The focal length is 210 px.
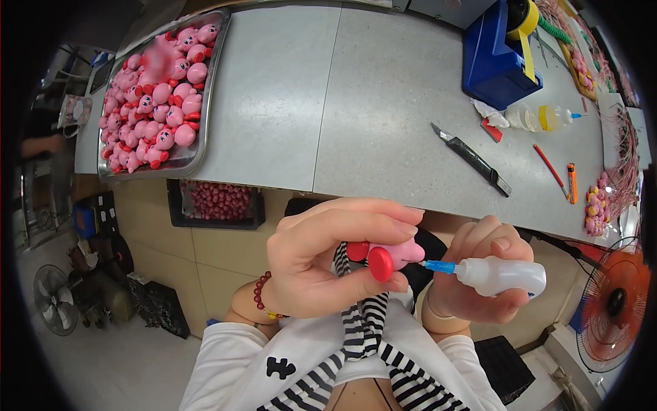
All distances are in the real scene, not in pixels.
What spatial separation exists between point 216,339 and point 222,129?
0.26 meters

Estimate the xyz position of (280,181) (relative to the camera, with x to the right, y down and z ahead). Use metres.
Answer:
(-0.063, -0.038, 0.229)

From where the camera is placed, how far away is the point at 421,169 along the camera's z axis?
0.737ft

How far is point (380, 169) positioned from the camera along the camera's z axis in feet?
0.74

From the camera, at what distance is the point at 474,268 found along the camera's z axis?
9.4cm

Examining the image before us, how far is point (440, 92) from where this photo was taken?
0.20 meters

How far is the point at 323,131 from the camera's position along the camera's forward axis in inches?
8.55

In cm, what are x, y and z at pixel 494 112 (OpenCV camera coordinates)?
(19.8, -12.9, 18.4)

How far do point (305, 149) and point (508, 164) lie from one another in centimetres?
27.9

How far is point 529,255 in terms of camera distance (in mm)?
86

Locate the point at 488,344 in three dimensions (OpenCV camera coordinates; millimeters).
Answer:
(1226, 1034, 1121)

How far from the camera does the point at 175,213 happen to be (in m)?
0.95

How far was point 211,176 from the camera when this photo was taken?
0.23m

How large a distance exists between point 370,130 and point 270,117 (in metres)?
0.11

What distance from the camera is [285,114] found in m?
0.21
